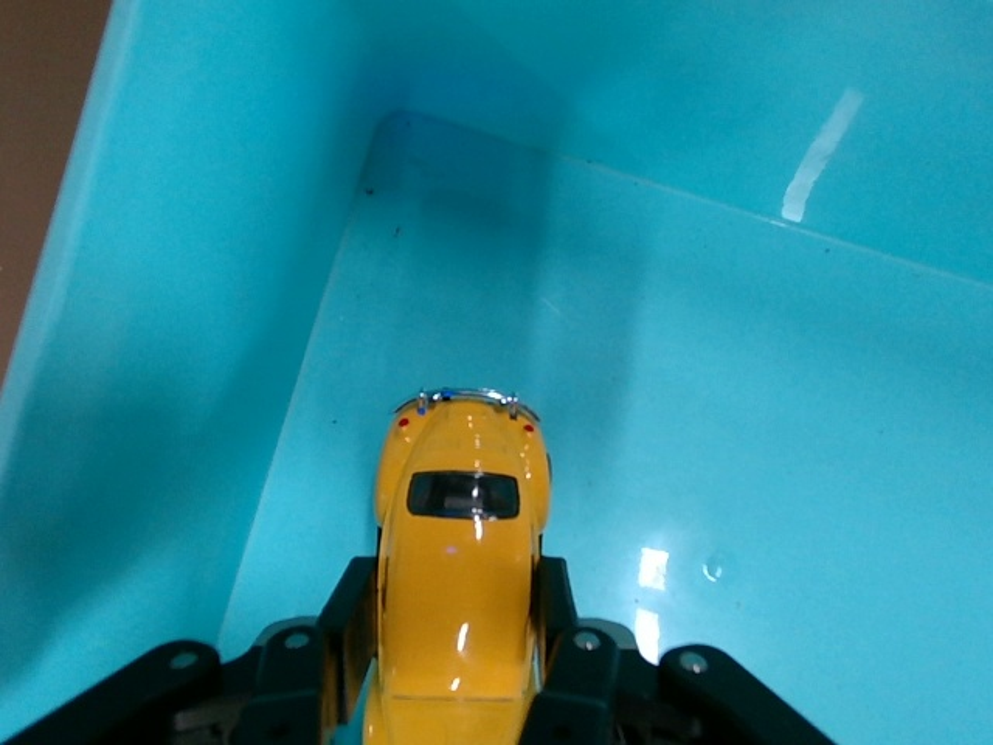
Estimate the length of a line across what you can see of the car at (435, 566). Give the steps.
Real size ~ 3.7 cm
Opposite edges: (378, 564), (534, 572)
Apparent size = sqrt((534 - 378)**2 + (572 - 564)**2) = 156 px
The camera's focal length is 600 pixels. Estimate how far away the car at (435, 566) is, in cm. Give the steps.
Depth = focal length * real size / apparent size = 600 * 3.7 / 156 = 14.2 cm
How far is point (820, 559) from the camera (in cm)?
19.1
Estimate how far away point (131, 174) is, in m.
0.105
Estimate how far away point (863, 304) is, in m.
0.188
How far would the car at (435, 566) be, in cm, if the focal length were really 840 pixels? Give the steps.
Depth = focal length * real size / apparent size = 840 * 3.7 / 156 = 19.9 cm
